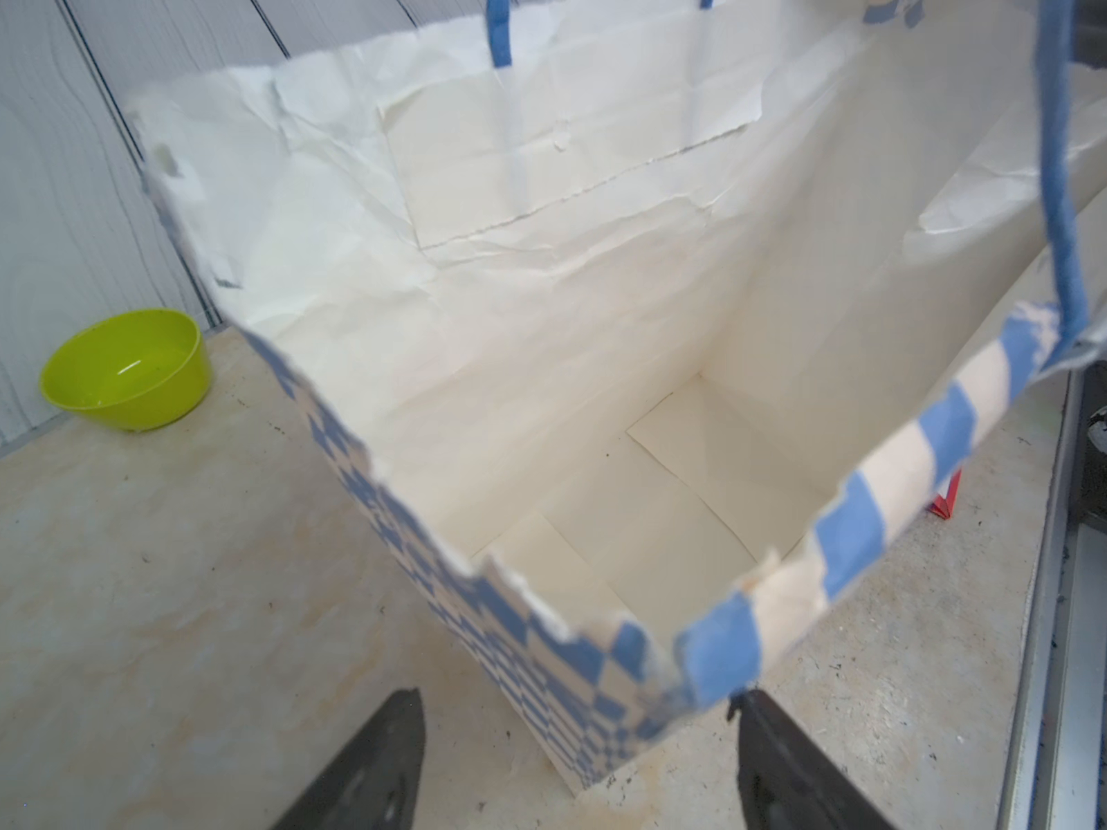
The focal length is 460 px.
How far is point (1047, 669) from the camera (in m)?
0.304
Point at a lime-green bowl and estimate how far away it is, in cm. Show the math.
Location: (126, 373)
Endpoints: (108, 318), (140, 430)
Span in the image = √((140 − 108)² + (430 − 318)²) = 116 px
True span ≈ 9.7 cm
Depth = focal length × true span / span in the image = 460 × 9.7 / 116 = 38.5 cm
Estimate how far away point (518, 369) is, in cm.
21.9
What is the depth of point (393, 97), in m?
0.124
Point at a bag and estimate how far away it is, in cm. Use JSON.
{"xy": [625, 286], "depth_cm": 23.2}
